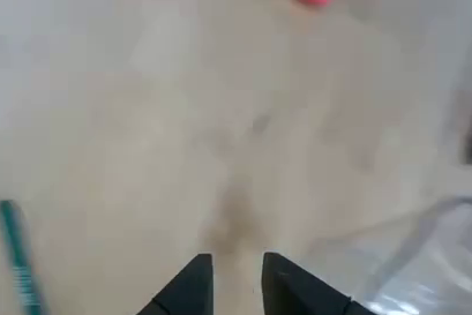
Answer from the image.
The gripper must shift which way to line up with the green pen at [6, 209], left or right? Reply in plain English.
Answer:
The green pen at [6, 209] lies to the gripper's left.
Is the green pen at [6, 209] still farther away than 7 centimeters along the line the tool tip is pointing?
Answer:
Yes.
